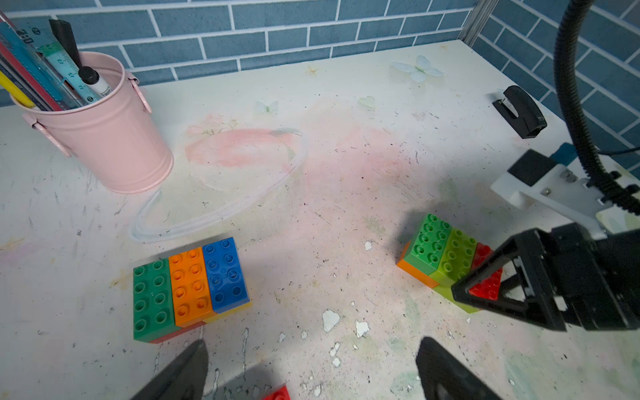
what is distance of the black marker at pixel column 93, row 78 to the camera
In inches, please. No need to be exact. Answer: 8 inches
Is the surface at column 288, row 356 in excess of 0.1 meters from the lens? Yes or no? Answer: yes
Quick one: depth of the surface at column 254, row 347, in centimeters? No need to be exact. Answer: 23 centimeters
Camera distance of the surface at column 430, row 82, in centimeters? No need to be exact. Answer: 49 centimeters
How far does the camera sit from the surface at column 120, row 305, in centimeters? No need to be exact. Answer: 24 centimeters
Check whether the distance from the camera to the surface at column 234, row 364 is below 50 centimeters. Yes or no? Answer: yes
